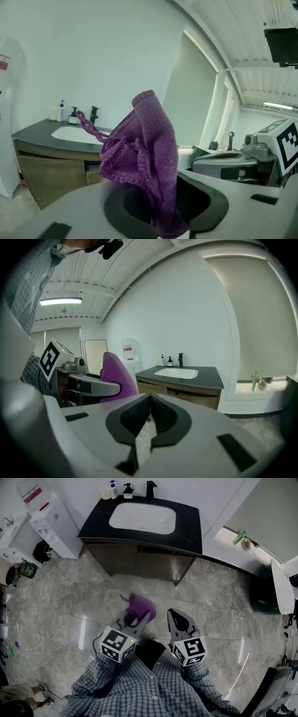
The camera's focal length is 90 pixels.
Prompt: How much farther from the camera is the spot at <194, 48> than the spot at <151, 99>?
Response: The spot at <194, 48> is farther by 136.0 centimetres.

Prompt: In terms of depth, which comes first from the camera: the cloth at <143, 162> or the spot at <218, 124>?
Response: The cloth at <143, 162> is nearer the lens.

Prompt: How far does the spot at <149, 85> lie from the point of view of this shot?
Response: Maybe 104.0 centimetres.

Prompt: Which is at a greater distance from the camera, the spot at <166, 71> or the spot at <197, 132>?
Response: Looks like the spot at <197, 132>.

Prompt: Between the spot at <194, 48> and the cloth at <143, 162>, what's the distance?
Response: My estimate is 215.9 centimetres.

Prompt: How far does the camera sit from the spot at <136, 84>?
Response: It's about 97.0 centimetres away.

Prompt: I want to know how far the spot at <166, 71> is from the spot at <218, 124>.
Response: The distance is about 257.5 centimetres.

